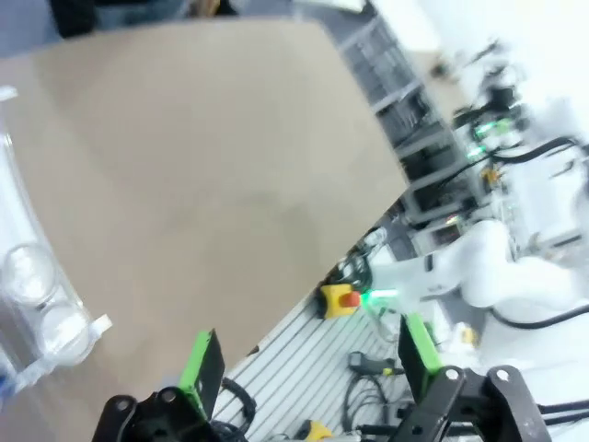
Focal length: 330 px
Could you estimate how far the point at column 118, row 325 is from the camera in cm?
37.7 cm
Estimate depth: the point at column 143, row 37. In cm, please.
49.2 cm
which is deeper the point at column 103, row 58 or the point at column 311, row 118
the point at column 311, row 118
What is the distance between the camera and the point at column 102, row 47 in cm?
43.6 cm
